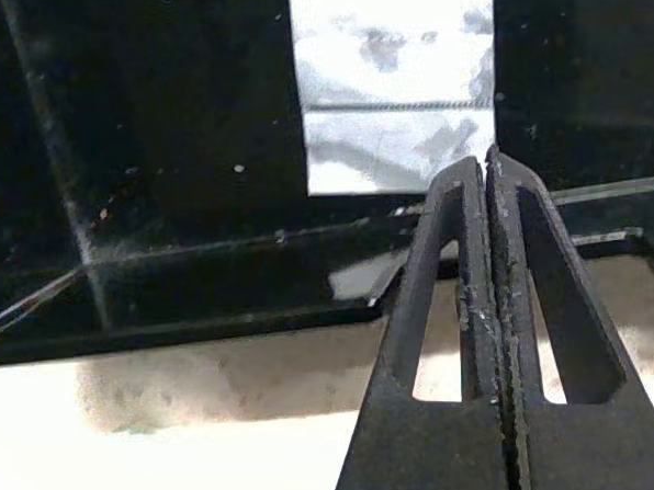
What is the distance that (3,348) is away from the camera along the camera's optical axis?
0.141 meters

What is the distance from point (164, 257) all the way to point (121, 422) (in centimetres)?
4.7

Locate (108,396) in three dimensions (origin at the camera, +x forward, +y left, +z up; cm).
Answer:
(18.6, 5.3, -3.7)

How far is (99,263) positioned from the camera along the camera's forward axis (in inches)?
6.79

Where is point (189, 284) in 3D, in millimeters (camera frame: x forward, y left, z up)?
(153, 28, -8)

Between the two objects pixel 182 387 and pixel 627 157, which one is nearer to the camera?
pixel 627 157

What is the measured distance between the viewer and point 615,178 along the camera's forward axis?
14.4cm

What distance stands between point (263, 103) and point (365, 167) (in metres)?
0.026

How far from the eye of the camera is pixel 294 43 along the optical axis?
15.1 cm

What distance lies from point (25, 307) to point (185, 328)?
40 mm

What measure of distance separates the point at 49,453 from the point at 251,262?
0.272ft

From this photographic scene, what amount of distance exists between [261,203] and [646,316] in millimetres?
90

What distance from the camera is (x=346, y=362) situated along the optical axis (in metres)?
0.170

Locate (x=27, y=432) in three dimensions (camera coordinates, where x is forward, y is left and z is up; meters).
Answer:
(0.194, 0.075, -0.048)

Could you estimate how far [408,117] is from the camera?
0.150m

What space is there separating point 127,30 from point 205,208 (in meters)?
0.042

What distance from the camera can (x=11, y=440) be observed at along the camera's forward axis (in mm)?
197

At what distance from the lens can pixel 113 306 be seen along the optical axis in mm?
150

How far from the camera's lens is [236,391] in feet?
0.583
